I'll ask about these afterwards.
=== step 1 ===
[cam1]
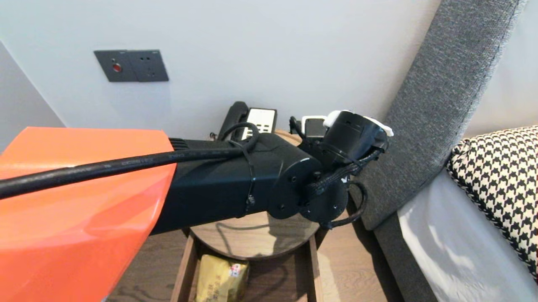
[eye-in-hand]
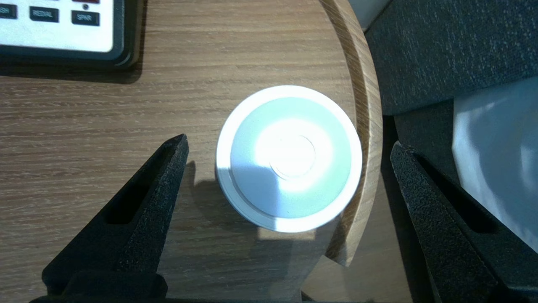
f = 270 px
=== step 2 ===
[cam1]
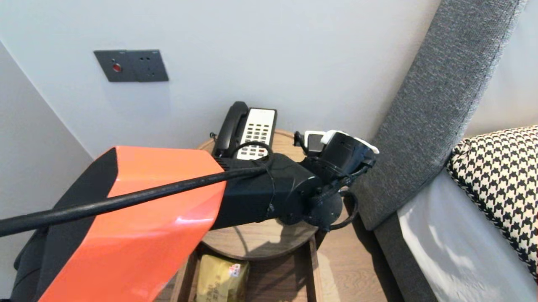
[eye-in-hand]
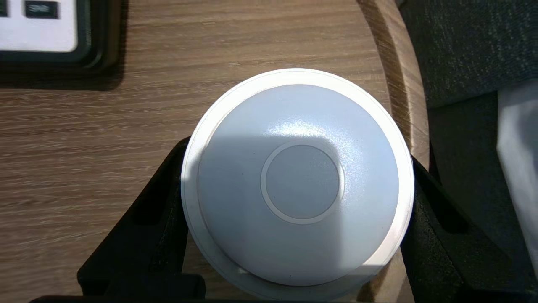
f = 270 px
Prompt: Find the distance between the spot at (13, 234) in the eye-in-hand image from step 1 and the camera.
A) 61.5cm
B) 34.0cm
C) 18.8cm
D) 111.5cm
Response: C

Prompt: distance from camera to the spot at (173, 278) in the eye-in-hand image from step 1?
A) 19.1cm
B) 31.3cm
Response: A

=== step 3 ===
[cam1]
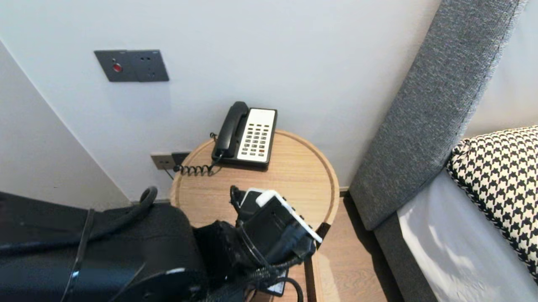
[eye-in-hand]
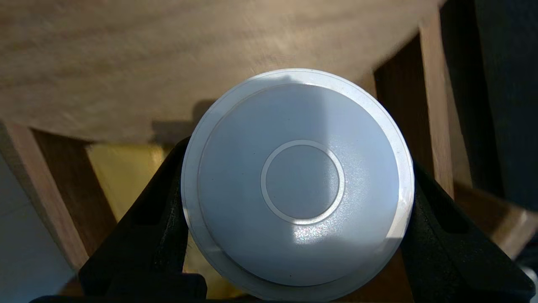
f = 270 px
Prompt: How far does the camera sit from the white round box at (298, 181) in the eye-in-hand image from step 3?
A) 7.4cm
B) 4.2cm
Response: A

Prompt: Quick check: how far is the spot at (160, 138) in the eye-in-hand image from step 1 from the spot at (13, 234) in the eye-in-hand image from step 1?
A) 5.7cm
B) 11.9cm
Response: B

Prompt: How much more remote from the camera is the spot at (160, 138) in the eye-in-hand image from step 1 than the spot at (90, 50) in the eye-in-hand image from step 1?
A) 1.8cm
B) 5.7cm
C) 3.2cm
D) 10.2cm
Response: C

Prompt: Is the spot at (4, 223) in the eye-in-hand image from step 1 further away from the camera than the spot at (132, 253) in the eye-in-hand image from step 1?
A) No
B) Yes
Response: B

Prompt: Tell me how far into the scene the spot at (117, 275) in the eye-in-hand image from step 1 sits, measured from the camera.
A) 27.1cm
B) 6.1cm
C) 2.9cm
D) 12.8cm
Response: B

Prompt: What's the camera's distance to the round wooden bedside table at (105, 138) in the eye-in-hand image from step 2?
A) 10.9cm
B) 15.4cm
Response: B

